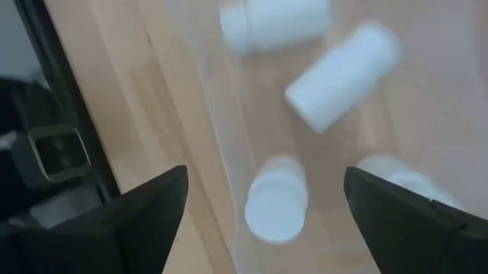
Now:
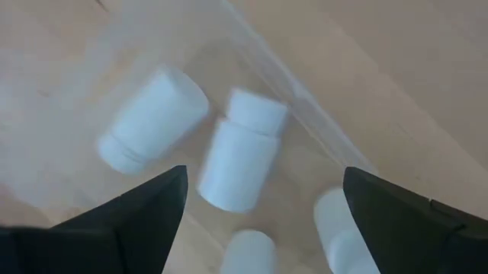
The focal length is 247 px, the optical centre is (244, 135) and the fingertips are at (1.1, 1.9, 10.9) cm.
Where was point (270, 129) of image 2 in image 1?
[375, 72]
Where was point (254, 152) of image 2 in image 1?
[352, 84]
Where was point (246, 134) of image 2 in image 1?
[356, 66]
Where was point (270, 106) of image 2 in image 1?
[385, 54]
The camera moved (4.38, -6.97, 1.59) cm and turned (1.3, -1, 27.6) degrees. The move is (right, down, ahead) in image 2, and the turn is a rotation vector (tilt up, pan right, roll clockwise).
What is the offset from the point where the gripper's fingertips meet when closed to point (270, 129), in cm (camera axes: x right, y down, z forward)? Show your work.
Match in image 1: (375, 72)
Lens distortion: small
Corrected for the turn = (375, 72) rotated by (-1.3, 1, -27.6) degrees = (336, 23)
Shift in y = 23 - 129 = -106 px
Pixels from centre = 23 - 135 = -112 px
Depth = (focal length × move down - pixels from centre × move ahead) / shift = (247 × (-6.97) - (-112) × 1.59) / (-106) = (-1721.59 - (-178.08)) / (-106) = -1543.51 / (-106) = 14.6 cm
Right of the camera = (x - centre x) × depth / focal length = (270 - 244) × 14.6 / 247 = 1.5 cm
Down from the camera = (y - centre y) × depth / focal length = (129 - 135) × 14.6 / 247 = -0.4 cm
Offset = (right, down, depth) - fingertips = (1.5, -0.4, 14.6) - (1.1, 1.9, 10.9) = (0.4, -2.3, 3.7) cm
Between the fingers? no
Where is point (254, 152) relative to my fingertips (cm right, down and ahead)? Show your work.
Match in image 1: (352, 84)
Lens distortion: small
Corrected for the turn = (352, 84) rotated by (-1.3, 1, -27.6) degrees = (322, 44)
Shift in y = 44 - 152 = -108 px
Pixels from centre = 44 - 135 = -91 px
Depth = (focal length × move down - pixels from centre × move ahead) / shift = (247 × (-6.97) - (-91) × 1.59) / (-108) = (-1721.59 - (-144.69)) / (-108) = -1576.9 / (-108) = 14.6 cm
Right of the camera = (x - centre x) × depth / focal length = (254 - 244) × 14.6 / 247 = 0.6 cm
Down from the camera = (y - centre y) × depth / focal length = (152 - 135) × 14.6 / 247 = 1.0 cm
Offset = (right, down, depth) - fingertips = (0.6, 1.0, 14.6) - (1.1, 1.9, 10.9) = (-0.5, -0.9, 3.7) cm
Between the fingers? no
